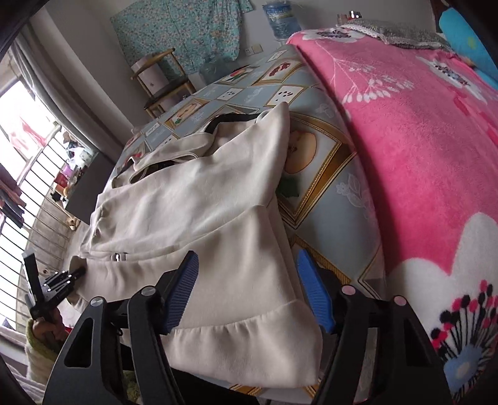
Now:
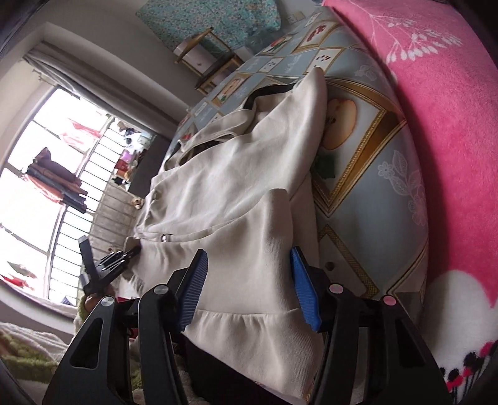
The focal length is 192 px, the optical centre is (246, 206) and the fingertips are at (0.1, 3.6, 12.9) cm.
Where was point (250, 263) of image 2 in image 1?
[231, 274]
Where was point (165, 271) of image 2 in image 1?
[120, 293]
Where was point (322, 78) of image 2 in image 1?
[287, 112]
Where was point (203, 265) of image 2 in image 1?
[194, 267]
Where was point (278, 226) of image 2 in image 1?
[266, 234]
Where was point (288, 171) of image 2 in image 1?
[257, 190]
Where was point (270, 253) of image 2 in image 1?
[261, 259]
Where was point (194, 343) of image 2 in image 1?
[173, 363]
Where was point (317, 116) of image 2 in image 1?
[282, 144]
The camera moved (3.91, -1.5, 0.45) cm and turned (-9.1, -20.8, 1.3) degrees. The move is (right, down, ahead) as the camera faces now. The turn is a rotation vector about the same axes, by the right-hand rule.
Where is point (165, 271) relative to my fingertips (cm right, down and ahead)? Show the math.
In image 1: (120, 293)
Lens distortion: too large to triangulate
Depth ≈ 26.4 cm
Right of the camera ≈ -12.5 cm
Down from the camera ≈ 10.1 cm
Offset = (right, down, depth) - fingertips = (-12.5, 10.1, 26.4) - (0.1, 3.6, 12.9) = (-12.6, 6.5, 13.5) cm
Is that point where the fingertips would close? no
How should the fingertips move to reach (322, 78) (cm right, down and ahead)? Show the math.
In image 1: (287, 112)
Lens distortion: too large to triangulate
Depth ≈ 16.6 cm
Right of the camera ≈ 8.4 cm
Down from the camera ≈ -14.2 cm
Offset = (right, down, depth) - fingertips = (8.4, -14.2, 16.6) - (0.1, 3.6, 12.9) = (8.3, -17.8, 3.7) cm
Is that point where the fingertips would close? no
